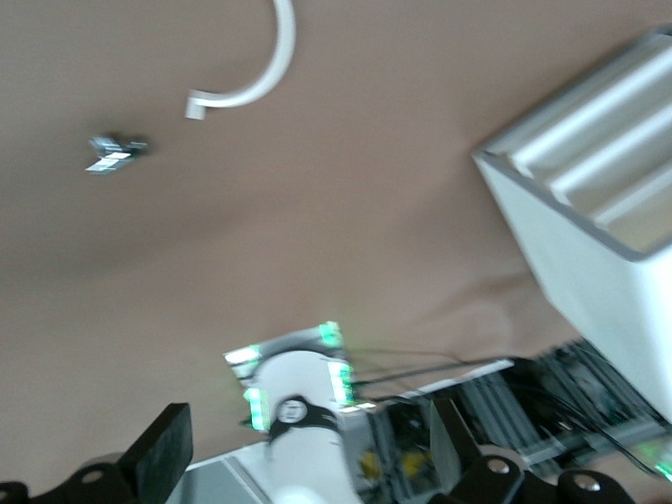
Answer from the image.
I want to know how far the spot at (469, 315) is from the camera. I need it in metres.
0.736

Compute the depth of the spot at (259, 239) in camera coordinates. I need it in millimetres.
569

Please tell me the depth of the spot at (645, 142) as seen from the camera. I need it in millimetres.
407

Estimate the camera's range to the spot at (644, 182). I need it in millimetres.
390

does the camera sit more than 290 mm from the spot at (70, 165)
Yes.

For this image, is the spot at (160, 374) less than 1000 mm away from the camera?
Yes.

